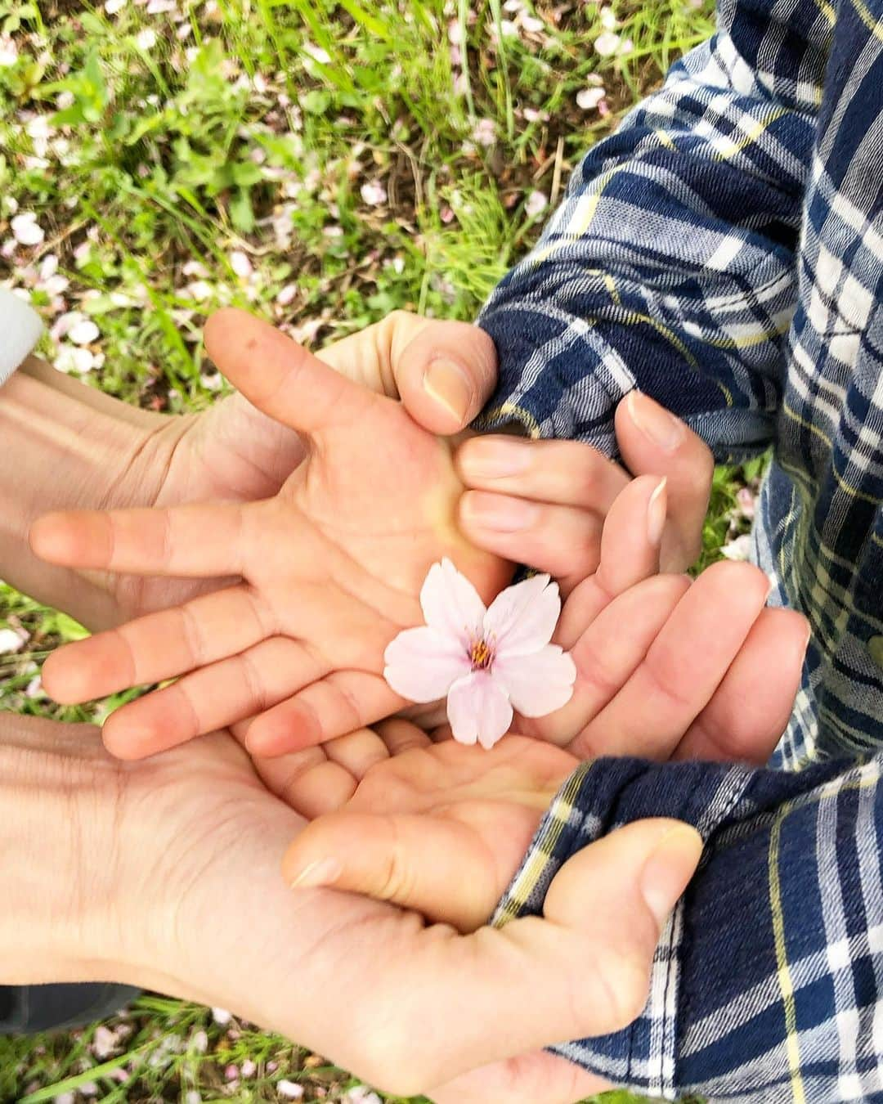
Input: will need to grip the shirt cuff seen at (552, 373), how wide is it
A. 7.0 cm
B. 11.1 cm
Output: A
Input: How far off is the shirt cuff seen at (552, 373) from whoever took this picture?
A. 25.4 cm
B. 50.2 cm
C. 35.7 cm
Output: B
